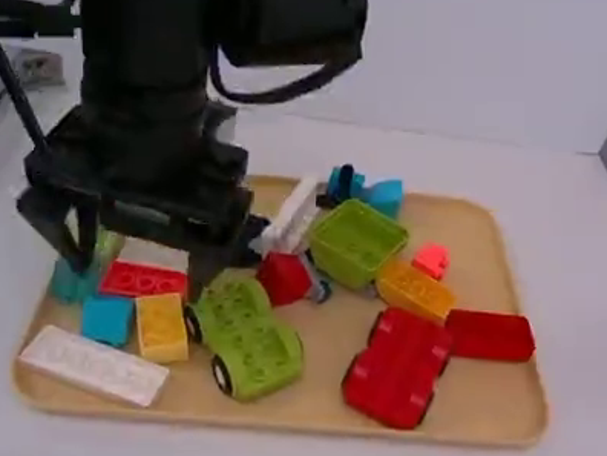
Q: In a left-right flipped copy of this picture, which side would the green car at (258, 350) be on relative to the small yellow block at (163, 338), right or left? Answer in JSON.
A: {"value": "left"}
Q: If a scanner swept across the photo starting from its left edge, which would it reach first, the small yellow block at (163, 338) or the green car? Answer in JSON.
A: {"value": "the small yellow block"}
